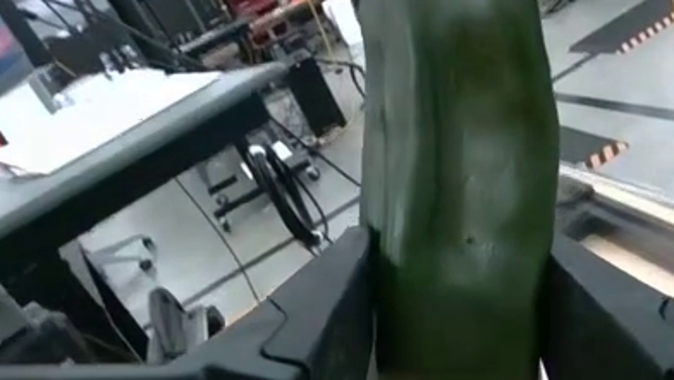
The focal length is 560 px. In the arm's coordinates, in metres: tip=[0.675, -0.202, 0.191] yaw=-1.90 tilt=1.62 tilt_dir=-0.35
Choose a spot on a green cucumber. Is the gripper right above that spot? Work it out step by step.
Green cucumber: at (454, 104)
Going straight down, the gripper lands at: (454, 252)
Gap right in the image ≈ 0.011 m
Gap up in the image ≈ -0.012 m, ignoring height (the point only appears above the landing spot because of the viewpoint)
Image right, in the arm's axes = (cos(yaw), sin(yaw)) = (cos(-1.90), sin(-1.90)) = (-0.323, -0.946)
Image up, in the arm's axes = (-sin(yaw), cos(yaw)) = (0.946, -0.323)
Move = gap right * image right + gap up * image up = 0.011 * (-0.323, -0.946) + (-0.012) * (0.946, -0.323) = (-0.015, -0.007) m
New position = tip + move = (0.675, -0.202) + (-0.015, -0.007) = (0.660, -0.209) m
Length of the move = sqrt((-0.015)^2 + (-0.007)^2) = 0.017 m
Lined up (within 0.02 m)? 0.017 < 0.02, so yes
